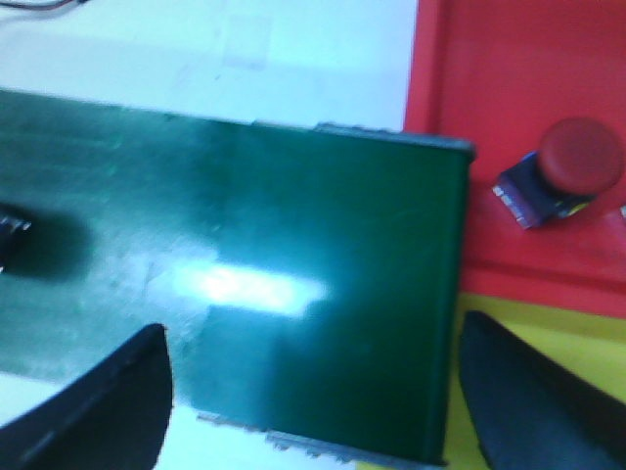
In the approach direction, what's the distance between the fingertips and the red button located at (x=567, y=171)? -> approx. 11 centimetres
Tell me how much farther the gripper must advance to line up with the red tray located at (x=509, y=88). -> approx. 22 centimetres
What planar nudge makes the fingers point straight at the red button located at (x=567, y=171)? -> 11 centimetres to the right, 2 centimetres up
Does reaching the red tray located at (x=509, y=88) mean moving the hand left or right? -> right
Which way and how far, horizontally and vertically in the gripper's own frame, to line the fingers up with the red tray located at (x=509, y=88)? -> 13 centimetres to the right, 4 centimetres up
